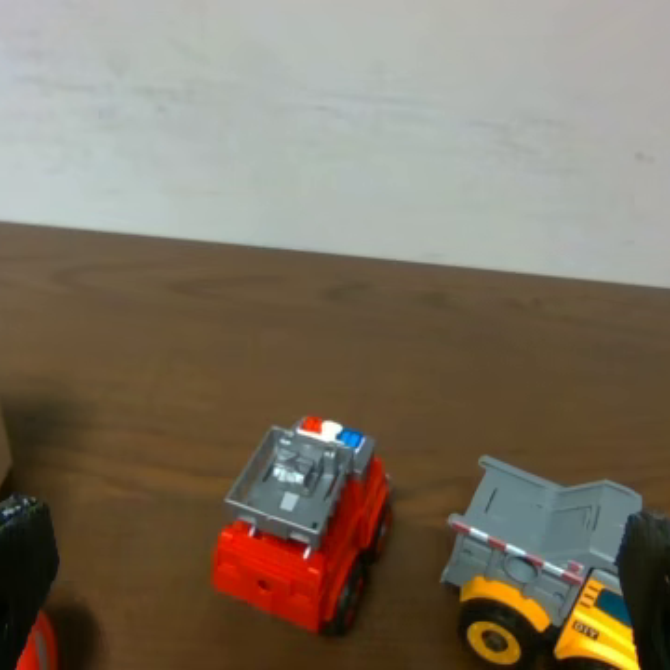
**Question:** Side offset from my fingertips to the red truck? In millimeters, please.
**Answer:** Left 11 millimeters

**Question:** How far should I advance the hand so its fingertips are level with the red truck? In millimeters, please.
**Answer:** 102 millimeters

